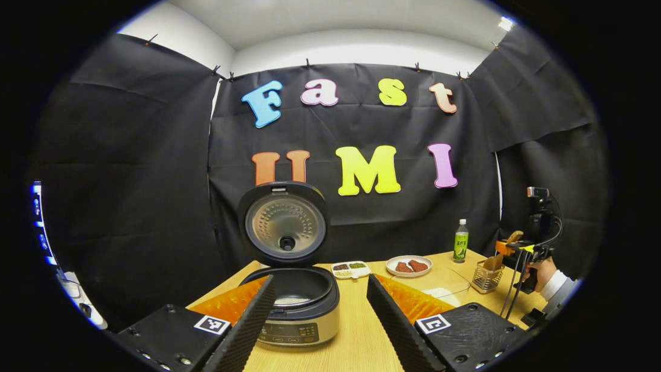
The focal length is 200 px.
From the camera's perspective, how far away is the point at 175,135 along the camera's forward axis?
0.72 m

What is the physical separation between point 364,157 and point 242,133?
28.82 inches

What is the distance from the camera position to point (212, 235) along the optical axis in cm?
89.1

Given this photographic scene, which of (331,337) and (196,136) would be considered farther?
(196,136)

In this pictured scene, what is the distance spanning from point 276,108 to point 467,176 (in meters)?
1.25

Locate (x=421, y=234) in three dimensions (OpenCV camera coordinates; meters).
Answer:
(0.526, 0.308, 0.977)

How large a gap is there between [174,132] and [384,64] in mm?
1393

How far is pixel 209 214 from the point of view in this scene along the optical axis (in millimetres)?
895

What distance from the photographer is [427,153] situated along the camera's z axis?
1.02 m

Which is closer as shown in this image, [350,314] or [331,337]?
[331,337]

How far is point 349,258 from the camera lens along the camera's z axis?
971 millimetres

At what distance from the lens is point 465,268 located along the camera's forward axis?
1.866ft

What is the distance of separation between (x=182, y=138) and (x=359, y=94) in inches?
41.77

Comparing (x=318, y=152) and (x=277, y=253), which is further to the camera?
(x=318, y=152)

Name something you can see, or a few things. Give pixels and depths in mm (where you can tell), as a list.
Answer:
- rice cooker (299,309): 266 mm
- chopstick holder (486,279)

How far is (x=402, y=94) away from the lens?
1.05m

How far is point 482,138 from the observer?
964mm

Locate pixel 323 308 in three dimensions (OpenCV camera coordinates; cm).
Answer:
(-1.1, 24.2, 27.1)
